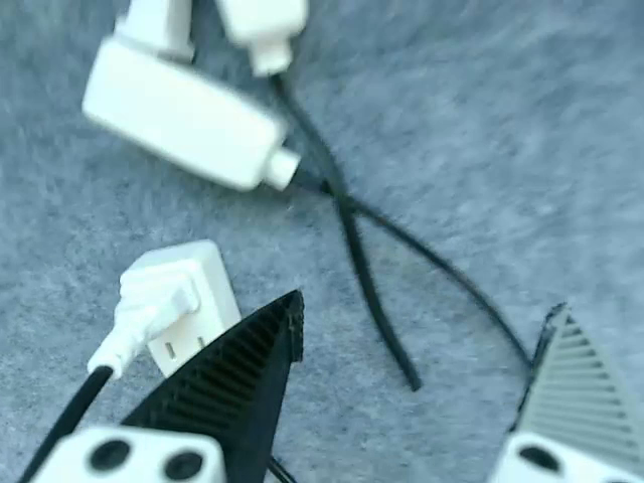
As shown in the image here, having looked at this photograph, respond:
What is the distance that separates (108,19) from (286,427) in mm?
159

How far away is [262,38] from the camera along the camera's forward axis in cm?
10.8

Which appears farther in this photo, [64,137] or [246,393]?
[64,137]

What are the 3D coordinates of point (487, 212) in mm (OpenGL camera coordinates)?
(53, 10, -147)

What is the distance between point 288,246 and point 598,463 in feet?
0.352

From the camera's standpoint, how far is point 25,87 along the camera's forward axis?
14.0cm

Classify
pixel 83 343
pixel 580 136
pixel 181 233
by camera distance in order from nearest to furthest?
pixel 580 136
pixel 181 233
pixel 83 343

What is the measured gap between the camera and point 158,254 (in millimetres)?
155

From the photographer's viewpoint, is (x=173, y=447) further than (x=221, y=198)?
No

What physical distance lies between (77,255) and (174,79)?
85mm

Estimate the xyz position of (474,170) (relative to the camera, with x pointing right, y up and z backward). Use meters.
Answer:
(0.047, 0.022, -0.142)

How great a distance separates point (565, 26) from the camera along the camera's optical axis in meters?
0.124

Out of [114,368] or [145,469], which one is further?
[114,368]

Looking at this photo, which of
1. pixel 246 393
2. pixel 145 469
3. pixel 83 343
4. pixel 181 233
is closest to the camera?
pixel 145 469

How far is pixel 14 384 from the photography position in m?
0.190

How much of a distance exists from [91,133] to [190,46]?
46 millimetres

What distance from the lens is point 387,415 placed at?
0.183 meters

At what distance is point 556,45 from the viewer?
12.6 centimetres

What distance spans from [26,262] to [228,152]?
4.00 inches

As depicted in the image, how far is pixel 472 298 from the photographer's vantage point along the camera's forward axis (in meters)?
0.160

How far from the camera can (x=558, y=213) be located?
145 mm

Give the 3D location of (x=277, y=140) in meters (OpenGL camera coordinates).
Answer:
(-0.012, 0.027, -0.119)

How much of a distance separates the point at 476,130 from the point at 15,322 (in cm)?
18.2
